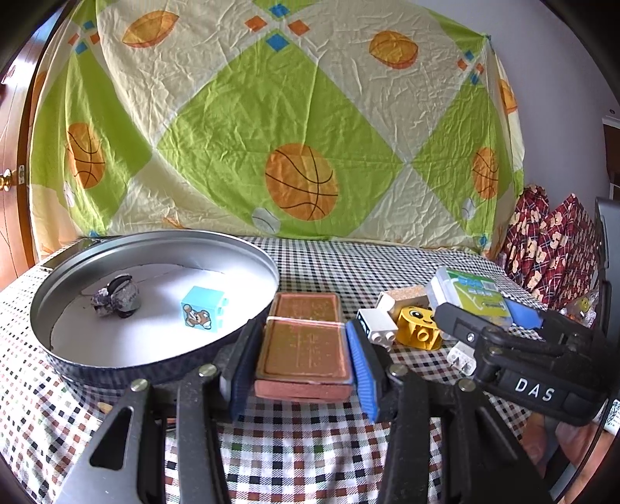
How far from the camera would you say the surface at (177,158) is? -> 39.2 centimeters
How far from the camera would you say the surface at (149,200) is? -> 41.9 centimeters
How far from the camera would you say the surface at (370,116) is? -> 41.5 centimeters
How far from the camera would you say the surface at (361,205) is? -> 50.0 centimeters
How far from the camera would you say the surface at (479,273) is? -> 47.7 centimeters
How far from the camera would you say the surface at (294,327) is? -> 11.8 centimeters
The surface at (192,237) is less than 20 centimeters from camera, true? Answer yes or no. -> no
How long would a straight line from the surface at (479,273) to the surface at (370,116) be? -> 45.6 centimeters
